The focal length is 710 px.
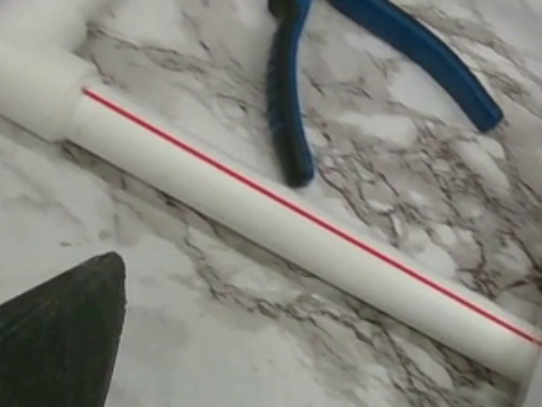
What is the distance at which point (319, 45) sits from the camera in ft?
1.151

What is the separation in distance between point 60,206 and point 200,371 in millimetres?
82

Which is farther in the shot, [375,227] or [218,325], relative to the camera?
[375,227]

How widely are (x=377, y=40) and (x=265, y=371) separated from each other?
0.604 feet

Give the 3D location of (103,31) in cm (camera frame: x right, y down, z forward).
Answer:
(-7.2, -7.5, 31.9)

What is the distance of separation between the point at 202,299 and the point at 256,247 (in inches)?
1.25

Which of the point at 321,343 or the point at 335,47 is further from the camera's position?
the point at 335,47

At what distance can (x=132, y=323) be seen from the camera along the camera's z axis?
266 mm

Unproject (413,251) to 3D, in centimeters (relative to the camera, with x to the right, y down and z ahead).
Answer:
(6.4, 2.1, 31.3)

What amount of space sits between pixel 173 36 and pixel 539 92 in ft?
0.664

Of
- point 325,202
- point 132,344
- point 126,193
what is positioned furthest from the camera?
point 325,202

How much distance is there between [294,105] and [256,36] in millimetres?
54

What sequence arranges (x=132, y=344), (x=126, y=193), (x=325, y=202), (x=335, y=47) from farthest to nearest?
1. (x=335, y=47)
2. (x=325, y=202)
3. (x=126, y=193)
4. (x=132, y=344)

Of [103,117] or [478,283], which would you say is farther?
[478,283]

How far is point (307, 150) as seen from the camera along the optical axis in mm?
300

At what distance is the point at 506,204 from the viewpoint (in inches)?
13.35

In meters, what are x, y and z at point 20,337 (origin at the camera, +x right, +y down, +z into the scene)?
(-0.037, 0.020, 0.111)

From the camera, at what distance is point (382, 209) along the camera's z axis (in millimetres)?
318

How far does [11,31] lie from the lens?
0.269 meters

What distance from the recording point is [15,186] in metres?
0.277

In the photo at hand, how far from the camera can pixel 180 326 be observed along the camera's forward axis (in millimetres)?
270

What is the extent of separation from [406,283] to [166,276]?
0.092m

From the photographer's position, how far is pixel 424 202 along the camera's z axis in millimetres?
326
